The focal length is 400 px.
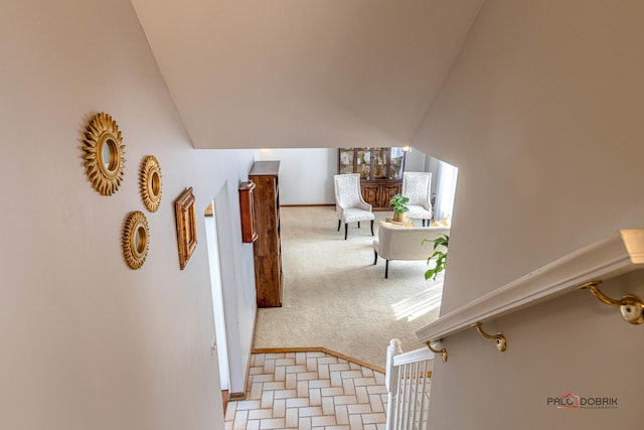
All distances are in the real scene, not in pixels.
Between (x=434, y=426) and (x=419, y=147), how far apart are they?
129cm

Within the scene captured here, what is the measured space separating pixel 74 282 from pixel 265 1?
41.0 inches

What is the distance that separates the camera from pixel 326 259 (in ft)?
21.5

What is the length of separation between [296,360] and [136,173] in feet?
11.0

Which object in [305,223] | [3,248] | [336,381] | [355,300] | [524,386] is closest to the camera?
[3,248]

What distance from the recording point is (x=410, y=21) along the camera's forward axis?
1397 mm

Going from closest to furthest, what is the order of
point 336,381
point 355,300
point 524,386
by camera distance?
point 524,386, point 336,381, point 355,300

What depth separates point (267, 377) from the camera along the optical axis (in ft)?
12.9

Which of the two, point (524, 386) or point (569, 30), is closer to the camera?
point (569, 30)

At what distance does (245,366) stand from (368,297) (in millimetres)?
2103

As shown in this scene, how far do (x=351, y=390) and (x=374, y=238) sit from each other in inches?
152

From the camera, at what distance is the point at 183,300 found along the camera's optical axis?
72.2 inches

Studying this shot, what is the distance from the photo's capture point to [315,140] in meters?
2.08

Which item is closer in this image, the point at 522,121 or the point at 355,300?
the point at 522,121

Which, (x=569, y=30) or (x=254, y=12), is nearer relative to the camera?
(x=569, y=30)

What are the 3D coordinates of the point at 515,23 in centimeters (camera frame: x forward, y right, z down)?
(108, 53, -52)

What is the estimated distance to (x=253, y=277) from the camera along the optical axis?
481 centimetres

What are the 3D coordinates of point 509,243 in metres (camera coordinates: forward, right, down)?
(1.11, 0.53, 0.08)

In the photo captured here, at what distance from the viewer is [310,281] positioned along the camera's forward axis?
5.81 metres

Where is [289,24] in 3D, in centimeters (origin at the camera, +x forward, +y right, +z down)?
(142, -12, -68)

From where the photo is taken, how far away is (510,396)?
3.61 feet

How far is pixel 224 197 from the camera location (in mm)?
3211

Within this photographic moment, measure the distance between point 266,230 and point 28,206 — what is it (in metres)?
3.85
